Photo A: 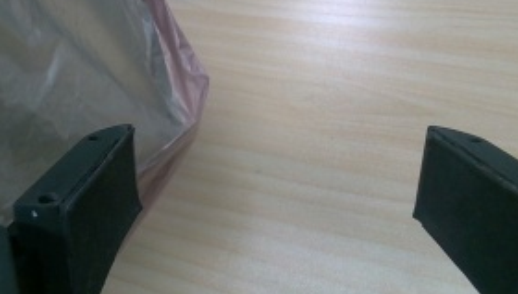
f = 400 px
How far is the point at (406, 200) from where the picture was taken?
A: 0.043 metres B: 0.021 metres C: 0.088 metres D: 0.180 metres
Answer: D
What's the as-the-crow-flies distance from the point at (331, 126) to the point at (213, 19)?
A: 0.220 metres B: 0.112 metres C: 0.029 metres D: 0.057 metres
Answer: B
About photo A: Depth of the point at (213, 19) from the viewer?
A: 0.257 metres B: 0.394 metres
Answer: A
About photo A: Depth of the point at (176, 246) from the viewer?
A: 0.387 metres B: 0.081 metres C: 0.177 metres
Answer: C
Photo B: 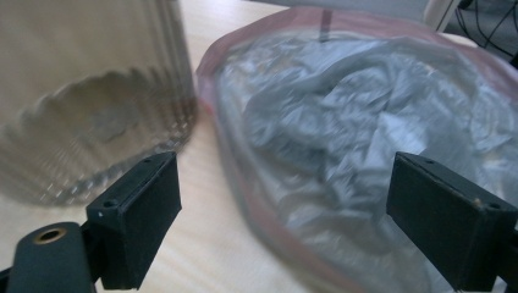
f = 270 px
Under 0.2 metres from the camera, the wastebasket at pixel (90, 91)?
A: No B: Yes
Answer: B
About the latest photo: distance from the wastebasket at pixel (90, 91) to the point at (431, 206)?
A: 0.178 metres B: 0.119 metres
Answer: A
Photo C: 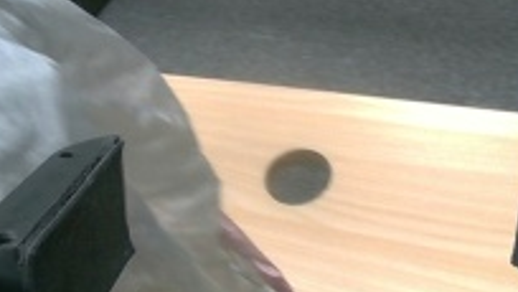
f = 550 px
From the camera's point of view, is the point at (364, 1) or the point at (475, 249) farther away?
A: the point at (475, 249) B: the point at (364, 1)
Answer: B
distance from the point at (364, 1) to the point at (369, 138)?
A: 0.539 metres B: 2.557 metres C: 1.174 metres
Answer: C
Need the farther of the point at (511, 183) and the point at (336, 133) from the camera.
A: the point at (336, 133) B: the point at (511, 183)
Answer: A
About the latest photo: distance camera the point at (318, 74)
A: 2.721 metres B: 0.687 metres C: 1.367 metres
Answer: C
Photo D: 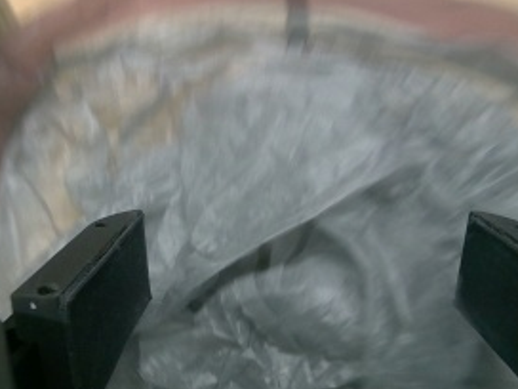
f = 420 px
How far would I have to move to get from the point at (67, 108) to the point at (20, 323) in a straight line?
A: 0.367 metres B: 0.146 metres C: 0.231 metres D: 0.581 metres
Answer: B
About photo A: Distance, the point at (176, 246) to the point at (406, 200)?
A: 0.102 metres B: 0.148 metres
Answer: A
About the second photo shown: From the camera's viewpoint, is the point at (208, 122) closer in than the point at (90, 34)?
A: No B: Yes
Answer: A
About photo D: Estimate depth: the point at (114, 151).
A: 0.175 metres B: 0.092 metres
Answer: A
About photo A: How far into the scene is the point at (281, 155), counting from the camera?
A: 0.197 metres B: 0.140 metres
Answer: A
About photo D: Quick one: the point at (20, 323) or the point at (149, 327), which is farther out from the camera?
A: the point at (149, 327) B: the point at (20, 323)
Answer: A
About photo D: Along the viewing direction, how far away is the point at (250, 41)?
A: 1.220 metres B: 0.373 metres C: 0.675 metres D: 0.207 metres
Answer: D
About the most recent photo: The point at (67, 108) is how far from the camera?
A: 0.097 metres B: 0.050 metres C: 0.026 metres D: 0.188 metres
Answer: D
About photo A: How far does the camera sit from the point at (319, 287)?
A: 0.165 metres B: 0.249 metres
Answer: A
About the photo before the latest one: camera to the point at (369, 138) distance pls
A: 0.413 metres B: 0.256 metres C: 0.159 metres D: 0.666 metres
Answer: A
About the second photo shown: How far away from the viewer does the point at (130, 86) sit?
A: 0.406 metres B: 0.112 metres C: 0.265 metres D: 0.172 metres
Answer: D
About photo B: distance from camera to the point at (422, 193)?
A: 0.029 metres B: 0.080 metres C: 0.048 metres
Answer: B
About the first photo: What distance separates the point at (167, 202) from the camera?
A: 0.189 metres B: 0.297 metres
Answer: A
